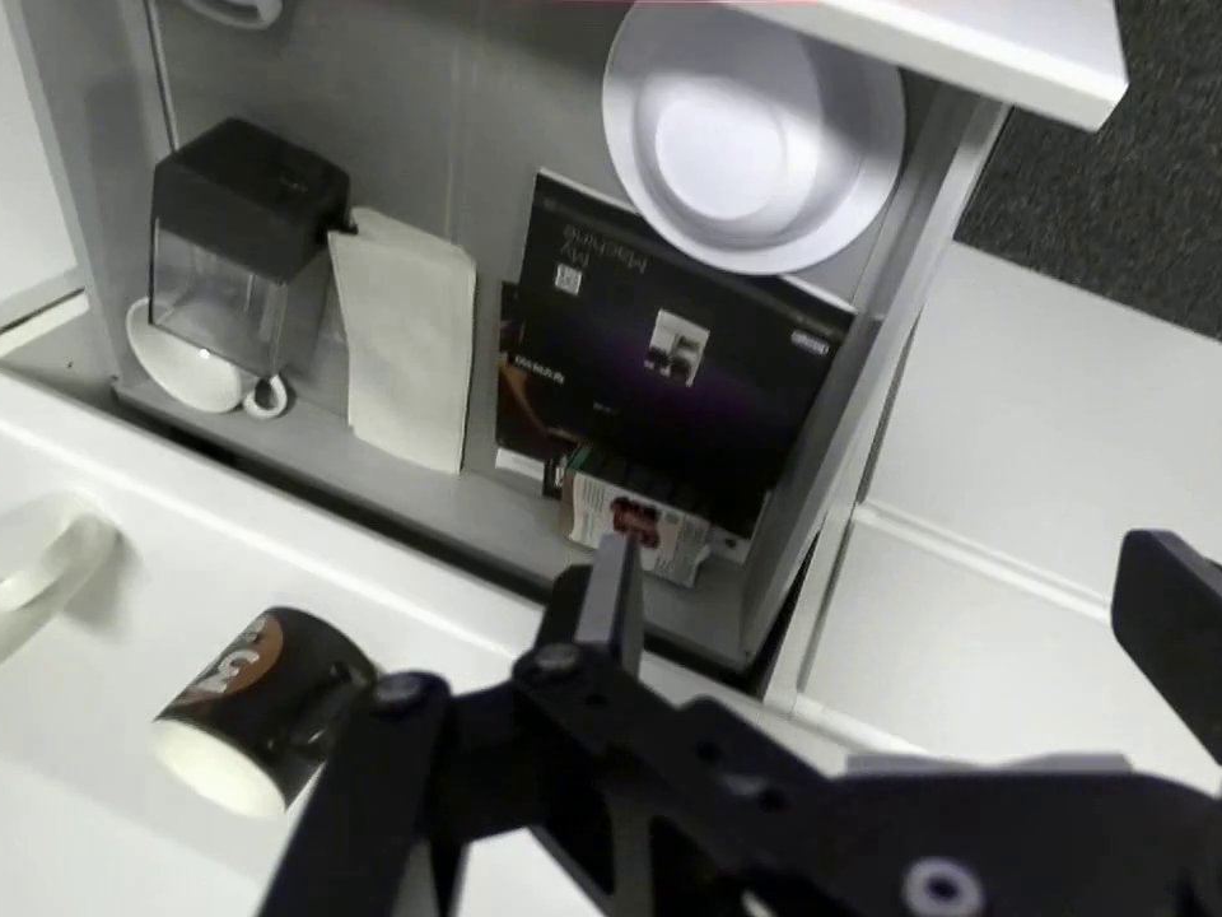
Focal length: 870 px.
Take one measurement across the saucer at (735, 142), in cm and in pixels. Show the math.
True size ≈ 16.6 cm
Opposite edges: (603, 94), (890, 197)
Apparent size = √((890 − 603)² + (197 − 94)²) = 305 px
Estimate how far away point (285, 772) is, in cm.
48.7
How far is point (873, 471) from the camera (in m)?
0.683
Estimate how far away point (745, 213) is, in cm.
44.4
